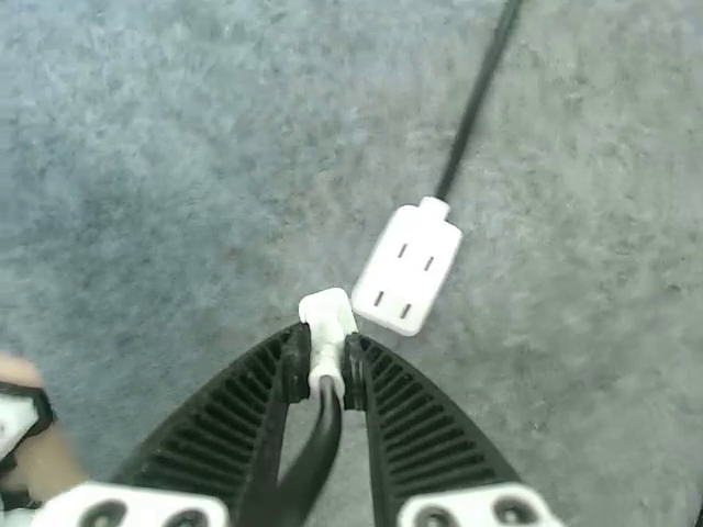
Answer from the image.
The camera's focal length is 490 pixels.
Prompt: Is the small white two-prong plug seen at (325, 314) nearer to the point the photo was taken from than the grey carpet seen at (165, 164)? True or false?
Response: True

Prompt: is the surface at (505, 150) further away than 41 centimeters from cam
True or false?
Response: False

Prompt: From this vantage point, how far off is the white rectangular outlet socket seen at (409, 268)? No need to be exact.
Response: 20 centimeters

